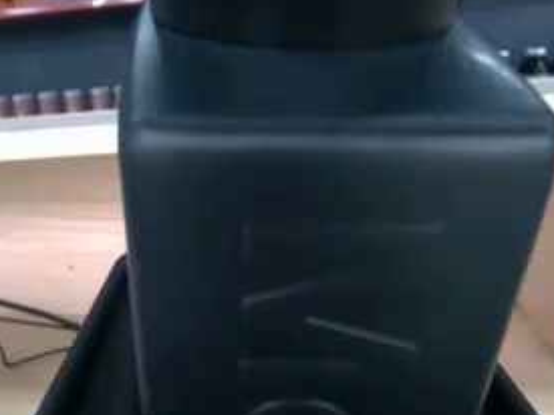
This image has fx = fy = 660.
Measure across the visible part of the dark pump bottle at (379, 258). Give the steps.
True span ≈ 3.5 cm
Endpoints: (129, 258), (526, 258)
Apparent span = 526 - 129 = 397 px
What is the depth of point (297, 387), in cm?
6.6
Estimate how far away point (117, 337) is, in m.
0.098
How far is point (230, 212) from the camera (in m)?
0.055
